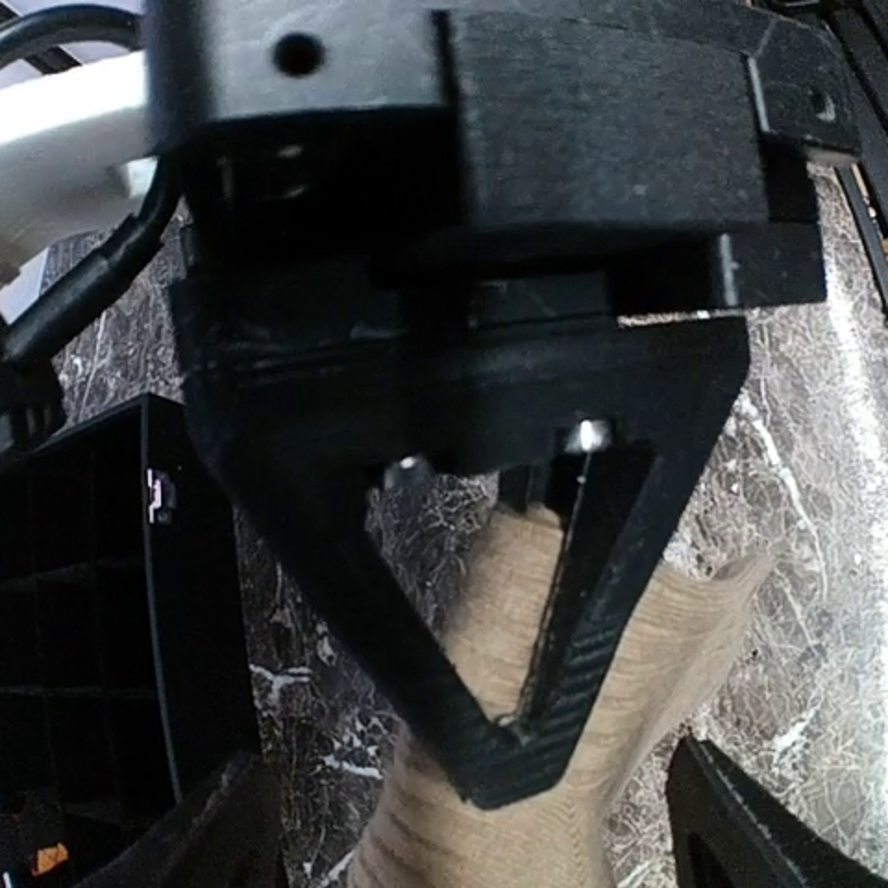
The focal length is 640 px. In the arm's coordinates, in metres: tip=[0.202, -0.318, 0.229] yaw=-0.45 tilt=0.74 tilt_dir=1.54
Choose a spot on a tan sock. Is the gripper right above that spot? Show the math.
Tan sock: pixel (428, 840)
Where the gripper would land: (475, 783)
Offset right in the picture: about -0.009 m
Offset up in the picture: about -0.012 m
Picture right, in the arm's axes = (cos(yaw), sin(yaw)) = (cos(-0.45), sin(-0.45)) = (0.900, -0.435)
Picture up, in the arm's axes = (-sin(yaw), cos(yaw)) = (0.435, 0.900)
Move = offset right * picture right + offset up * picture up = -0.009 * (0.900, -0.435) + (-0.012) * (0.435, 0.900) = (-0.013, -0.007) m
Goal = tip + move = (0.202, -0.318) + (-0.013, -0.007) = (0.189, -0.325) m
Distance to move = sqrt((-0.013)^2 + (-0.007)^2) = 0.015 m
Lined up (within 0.02 m)? 0.015 < 0.02, so yes
